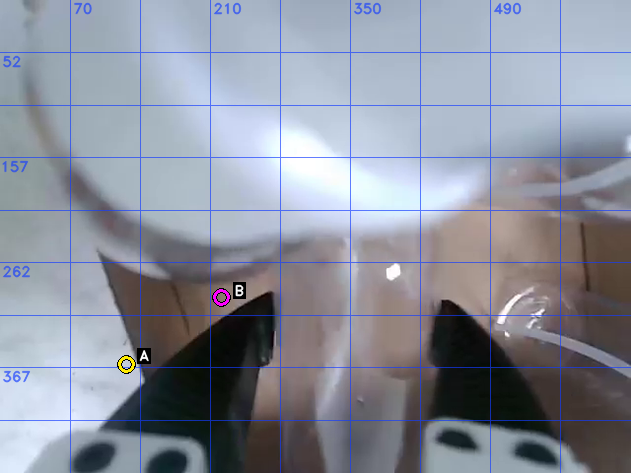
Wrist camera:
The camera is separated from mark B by 0.133 m.
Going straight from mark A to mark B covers 0.043 m.
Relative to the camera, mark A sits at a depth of 0.146 m.
